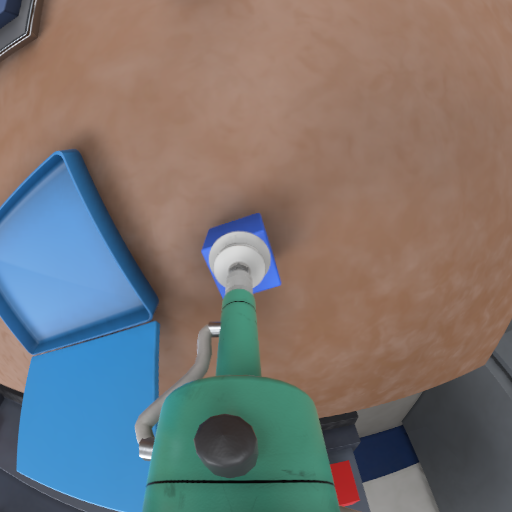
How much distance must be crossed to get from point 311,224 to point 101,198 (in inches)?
7.71

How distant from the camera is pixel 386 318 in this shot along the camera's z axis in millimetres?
282

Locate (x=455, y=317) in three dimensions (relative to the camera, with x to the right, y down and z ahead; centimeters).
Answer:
(31.1, 9.6, 29.9)

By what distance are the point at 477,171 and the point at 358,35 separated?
0.665 feet

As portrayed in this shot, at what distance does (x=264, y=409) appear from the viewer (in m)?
0.053

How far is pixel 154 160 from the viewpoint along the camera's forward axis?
191 mm

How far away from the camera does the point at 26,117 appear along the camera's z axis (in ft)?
0.500

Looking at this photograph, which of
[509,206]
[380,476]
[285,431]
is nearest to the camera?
[285,431]

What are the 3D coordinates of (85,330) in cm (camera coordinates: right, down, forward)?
(-21.1, 9.2, 25.3)

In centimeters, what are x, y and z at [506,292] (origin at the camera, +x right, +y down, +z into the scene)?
(45.8, 6.7, 29.5)

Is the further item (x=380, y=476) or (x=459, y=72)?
(x=380, y=476)

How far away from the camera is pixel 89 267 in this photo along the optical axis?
0.739ft

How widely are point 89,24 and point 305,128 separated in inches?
9.10

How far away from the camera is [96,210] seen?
18.5cm

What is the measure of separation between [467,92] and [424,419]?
273.5 centimetres

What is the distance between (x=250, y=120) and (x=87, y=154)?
150 millimetres

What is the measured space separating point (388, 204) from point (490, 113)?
19.8 centimetres

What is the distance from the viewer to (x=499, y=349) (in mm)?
1123

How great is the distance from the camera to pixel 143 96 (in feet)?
0.543

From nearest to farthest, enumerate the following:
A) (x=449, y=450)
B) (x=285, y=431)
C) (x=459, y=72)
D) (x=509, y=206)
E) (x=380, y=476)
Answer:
(x=285, y=431), (x=459, y=72), (x=509, y=206), (x=449, y=450), (x=380, y=476)

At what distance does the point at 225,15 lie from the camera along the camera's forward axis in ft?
0.456

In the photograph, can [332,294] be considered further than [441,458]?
No

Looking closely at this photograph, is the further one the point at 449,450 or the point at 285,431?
the point at 449,450
